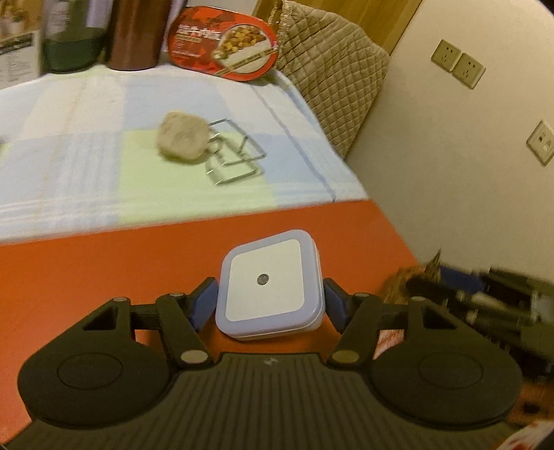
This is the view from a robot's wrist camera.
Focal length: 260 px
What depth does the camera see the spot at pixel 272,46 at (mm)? ~390 millimeters
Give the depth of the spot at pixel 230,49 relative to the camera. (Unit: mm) ~385 millimeters
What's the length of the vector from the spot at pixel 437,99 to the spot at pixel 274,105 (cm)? ~55.1 centimeters
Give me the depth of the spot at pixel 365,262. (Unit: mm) ~247 millimeters
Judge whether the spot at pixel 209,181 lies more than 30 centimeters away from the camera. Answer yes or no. no
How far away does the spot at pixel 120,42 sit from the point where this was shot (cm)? ~29.7 centimeters
